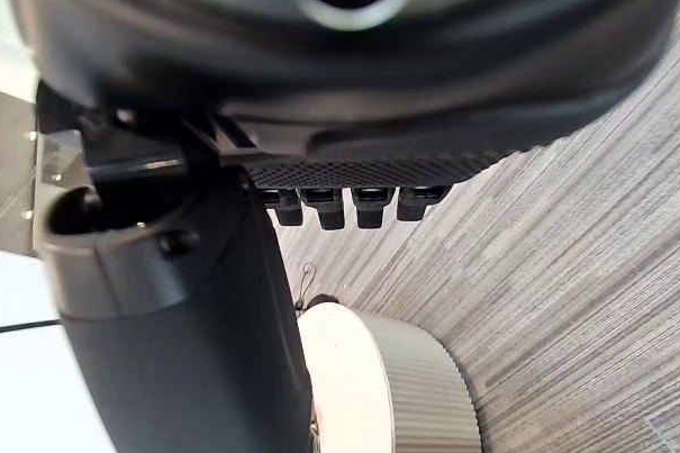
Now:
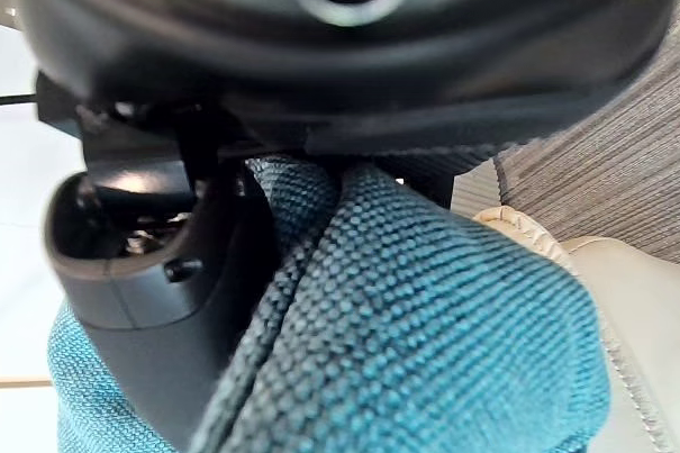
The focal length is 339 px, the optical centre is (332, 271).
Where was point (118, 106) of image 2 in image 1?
on the gripper
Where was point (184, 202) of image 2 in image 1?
moved
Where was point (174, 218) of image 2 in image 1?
moved
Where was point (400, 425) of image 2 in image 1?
out of view
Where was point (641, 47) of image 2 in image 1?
on the gripper
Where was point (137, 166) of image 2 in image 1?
moved
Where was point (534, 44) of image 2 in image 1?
on the gripper
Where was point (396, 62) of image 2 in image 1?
moved
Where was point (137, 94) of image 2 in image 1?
on the gripper
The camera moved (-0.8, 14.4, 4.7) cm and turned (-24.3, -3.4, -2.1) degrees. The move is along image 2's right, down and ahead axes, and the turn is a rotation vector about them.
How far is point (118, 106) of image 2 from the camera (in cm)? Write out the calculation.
Match in image 1: it moves with the camera, so can't triangulate
Depth by eye ≈ 5.3 cm
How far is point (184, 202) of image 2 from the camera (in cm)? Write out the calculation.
Match in image 1: it moved, so can't triangulate
Depth by eye ≈ 6.0 cm
